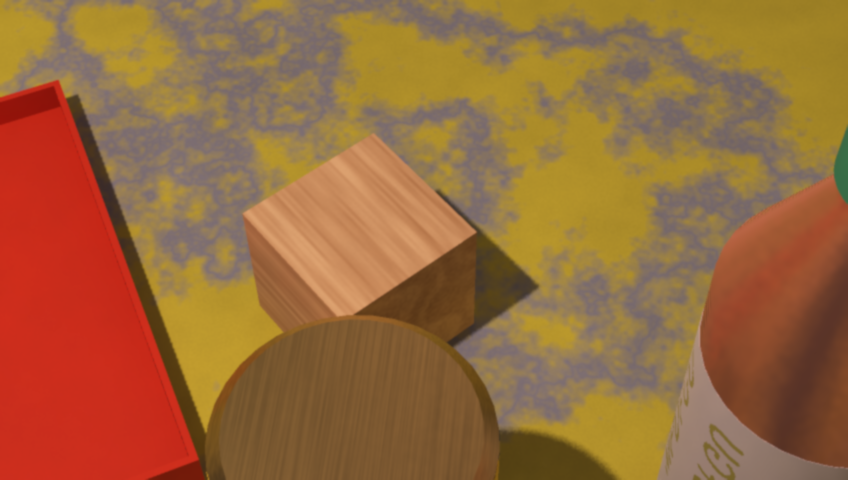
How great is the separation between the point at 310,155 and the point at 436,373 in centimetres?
20.3

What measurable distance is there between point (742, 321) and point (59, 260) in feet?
0.917

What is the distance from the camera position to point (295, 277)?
0.452m

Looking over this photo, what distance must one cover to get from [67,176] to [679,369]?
240 mm

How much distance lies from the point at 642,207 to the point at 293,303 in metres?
0.143

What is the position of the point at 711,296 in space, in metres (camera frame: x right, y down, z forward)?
(0.069, 0.014, 0.340)

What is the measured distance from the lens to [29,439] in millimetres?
471

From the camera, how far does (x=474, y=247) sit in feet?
1.517

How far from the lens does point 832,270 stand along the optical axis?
12.04 inches

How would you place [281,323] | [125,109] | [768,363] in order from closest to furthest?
[768,363] < [281,323] < [125,109]

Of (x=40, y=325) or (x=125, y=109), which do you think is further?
(x=125, y=109)

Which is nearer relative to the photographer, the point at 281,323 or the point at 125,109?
the point at 281,323

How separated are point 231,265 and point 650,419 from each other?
161 millimetres

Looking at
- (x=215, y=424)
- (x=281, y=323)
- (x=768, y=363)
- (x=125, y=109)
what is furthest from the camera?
(x=125, y=109)

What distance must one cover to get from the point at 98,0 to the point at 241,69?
0.247 feet

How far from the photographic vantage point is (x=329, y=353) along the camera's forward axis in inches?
14.36

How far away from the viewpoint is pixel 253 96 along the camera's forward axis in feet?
1.853

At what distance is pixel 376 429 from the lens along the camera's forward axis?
35.2cm

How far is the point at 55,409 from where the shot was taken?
1.568 feet

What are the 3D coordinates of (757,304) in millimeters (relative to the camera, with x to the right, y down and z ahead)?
(76, 15, 323)

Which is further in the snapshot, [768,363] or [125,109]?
[125,109]

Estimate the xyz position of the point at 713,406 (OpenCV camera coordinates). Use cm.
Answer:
(7.2, 4.1, 35.1)

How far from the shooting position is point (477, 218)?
1.731ft
